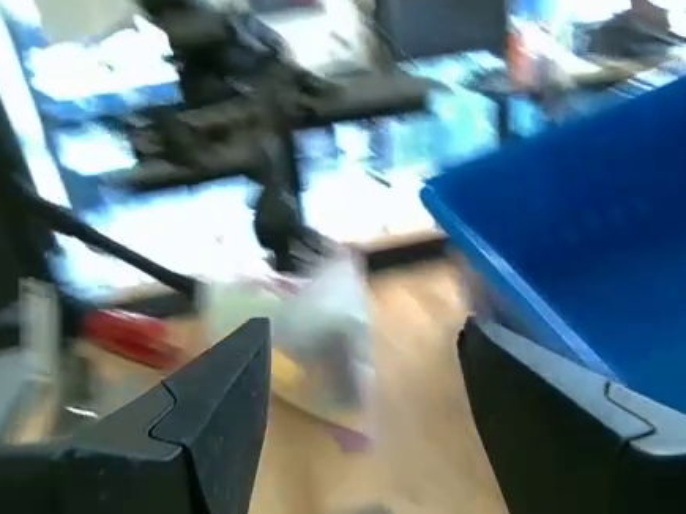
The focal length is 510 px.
quick check: the surface at (x=26, y=218) or the surface at (x=544, y=178) closer to cam?
Options: the surface at (x=26, y=218) | the surface at (x=544, y=178)
Answer: the surface at (x=544, y=178)
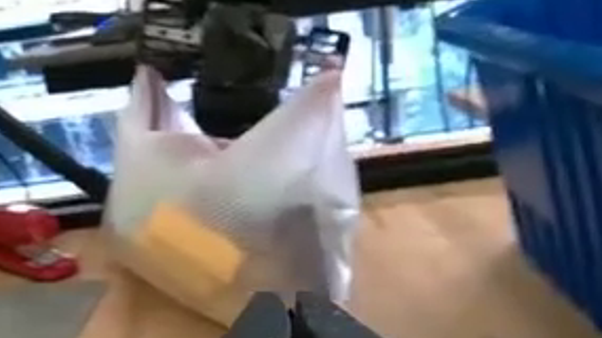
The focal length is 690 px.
quick check: the surface at (x=339, y=53) or the surface at (x=216, y=224) closer to cam?
Options: the surface at (x=339, y=53) | the surface at (x=216, y=224)
Answer: the surface at (x=216, y=224)
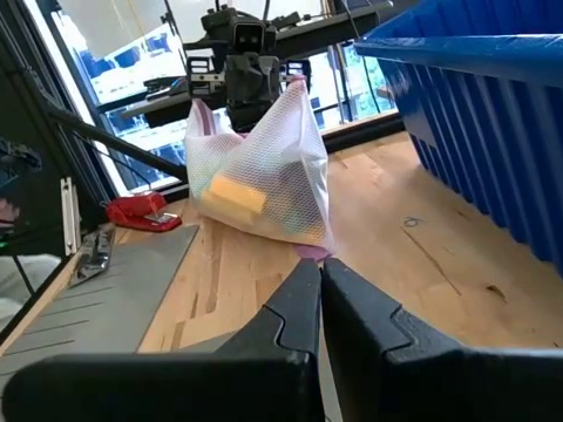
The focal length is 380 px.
quick check: the surface at (x=208, y=202) or the surface at (x=169, y=103) closer to cam?
Options: the surface at (x=169, y=103) | the surface at (x=208, y=202)
Answer: the surface at (x=208, y=202)
